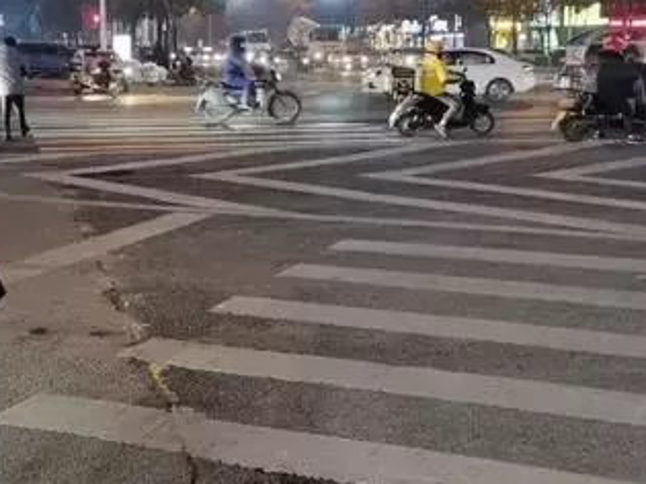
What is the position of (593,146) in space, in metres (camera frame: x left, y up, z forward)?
(-4.02, 1.44, 16.70)

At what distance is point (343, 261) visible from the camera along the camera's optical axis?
845cm

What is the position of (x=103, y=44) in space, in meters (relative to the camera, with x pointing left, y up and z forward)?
(7.22, 6.51, 35.39)

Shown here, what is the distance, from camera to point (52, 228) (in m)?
9.63

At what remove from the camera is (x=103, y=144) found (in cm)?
1671

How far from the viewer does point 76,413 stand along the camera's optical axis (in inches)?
203

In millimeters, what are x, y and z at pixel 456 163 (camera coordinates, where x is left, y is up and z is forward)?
(-1752, 1051, 14657)

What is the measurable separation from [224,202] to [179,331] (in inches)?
191

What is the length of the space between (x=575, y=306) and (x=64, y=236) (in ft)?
14.3

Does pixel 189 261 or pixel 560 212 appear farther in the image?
pixel 560 212

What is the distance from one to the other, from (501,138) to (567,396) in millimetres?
12839

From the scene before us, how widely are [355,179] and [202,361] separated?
7.33m

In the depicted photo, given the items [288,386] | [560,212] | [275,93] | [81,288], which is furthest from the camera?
[275,93]

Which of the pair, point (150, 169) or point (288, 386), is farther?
point (150, 169)

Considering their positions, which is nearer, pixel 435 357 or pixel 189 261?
pixel 435 357

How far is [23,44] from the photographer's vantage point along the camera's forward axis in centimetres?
4165

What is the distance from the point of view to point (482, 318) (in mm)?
6861

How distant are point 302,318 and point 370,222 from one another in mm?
3428

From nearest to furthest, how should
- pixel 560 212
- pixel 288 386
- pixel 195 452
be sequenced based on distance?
pixel 195 452, pixel 288 386, pixel 560 212

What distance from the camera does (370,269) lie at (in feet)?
26.8

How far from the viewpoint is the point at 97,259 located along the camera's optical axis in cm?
842

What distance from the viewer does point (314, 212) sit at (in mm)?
10730

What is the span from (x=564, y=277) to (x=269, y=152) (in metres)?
8.28
